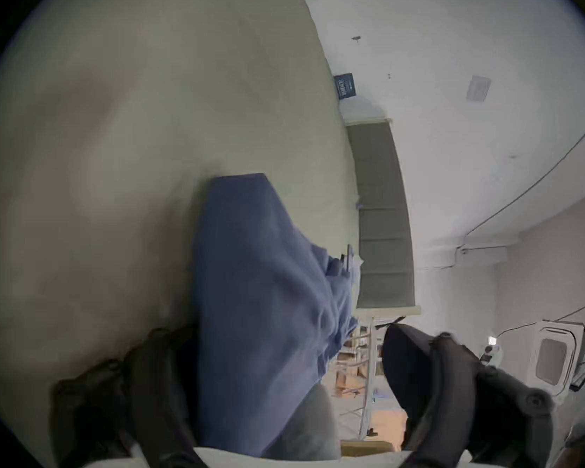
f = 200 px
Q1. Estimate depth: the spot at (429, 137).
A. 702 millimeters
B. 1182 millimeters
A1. B.

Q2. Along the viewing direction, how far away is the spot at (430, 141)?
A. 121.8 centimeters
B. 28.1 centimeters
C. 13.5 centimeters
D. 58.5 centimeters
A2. A.

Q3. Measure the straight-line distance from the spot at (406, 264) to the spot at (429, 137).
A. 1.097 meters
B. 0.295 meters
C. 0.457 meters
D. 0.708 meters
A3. A.

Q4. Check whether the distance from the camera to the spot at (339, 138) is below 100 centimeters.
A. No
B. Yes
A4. B.

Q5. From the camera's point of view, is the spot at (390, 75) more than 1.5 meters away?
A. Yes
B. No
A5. B.

